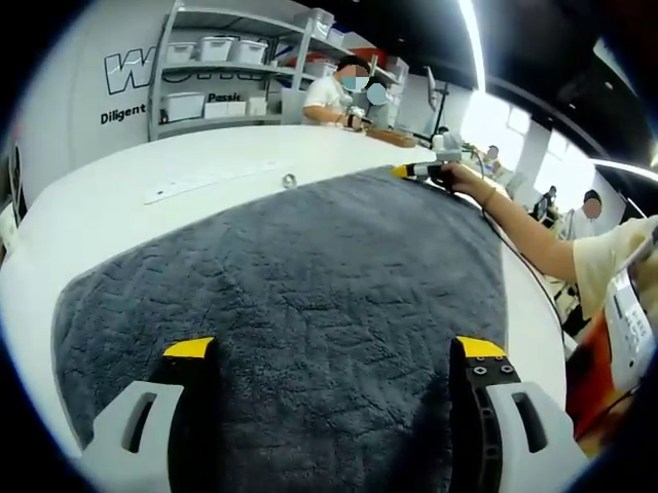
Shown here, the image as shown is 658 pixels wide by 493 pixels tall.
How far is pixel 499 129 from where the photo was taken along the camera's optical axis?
3.571m

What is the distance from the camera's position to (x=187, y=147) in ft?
1.518

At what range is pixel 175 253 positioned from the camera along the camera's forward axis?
159mm

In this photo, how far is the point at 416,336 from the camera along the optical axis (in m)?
0.145

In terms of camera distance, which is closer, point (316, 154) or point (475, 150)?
point (316, 154)

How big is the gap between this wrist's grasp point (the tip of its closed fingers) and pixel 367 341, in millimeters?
32

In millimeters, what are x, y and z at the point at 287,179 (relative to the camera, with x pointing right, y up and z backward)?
(-74, 107, -337)

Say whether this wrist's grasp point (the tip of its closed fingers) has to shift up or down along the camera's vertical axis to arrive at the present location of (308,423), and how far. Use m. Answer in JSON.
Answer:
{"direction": "down", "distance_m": 0.043}

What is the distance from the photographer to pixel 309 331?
0.135 m

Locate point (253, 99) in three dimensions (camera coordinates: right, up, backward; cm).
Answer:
(-89.9, 165.2, -193.4)

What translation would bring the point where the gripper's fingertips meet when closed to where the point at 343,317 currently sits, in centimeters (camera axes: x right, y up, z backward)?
(1.0, -0.1, -2.5)

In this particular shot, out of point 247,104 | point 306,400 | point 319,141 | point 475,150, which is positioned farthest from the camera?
point 475,150

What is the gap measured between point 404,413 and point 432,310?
0.312ft

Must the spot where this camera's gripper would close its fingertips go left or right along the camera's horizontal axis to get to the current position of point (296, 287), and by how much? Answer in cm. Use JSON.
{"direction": "left", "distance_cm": 2.5}

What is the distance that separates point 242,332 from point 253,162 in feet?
1.200

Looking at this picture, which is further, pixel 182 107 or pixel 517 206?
pixel 182 107

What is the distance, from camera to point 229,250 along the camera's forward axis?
17.9 cm

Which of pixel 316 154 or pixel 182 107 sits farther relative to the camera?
pixel 182 107

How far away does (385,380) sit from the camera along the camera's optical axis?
0.373 ft

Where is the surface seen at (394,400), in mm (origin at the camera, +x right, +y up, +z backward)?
(36, -92, -103)

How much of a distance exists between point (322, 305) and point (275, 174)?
283 mm

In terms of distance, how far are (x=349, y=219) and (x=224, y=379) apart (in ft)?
0.715

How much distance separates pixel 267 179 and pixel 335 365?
0.990 ft

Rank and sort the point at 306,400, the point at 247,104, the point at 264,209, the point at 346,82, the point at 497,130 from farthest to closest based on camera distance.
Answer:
the point at 497,130
the point at 247,104
the point at 346,82
the point at 264,209
the point at 306,400

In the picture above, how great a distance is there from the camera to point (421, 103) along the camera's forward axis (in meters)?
4.105

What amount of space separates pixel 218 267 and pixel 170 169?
0.323 m

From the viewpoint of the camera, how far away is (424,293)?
0.606ft
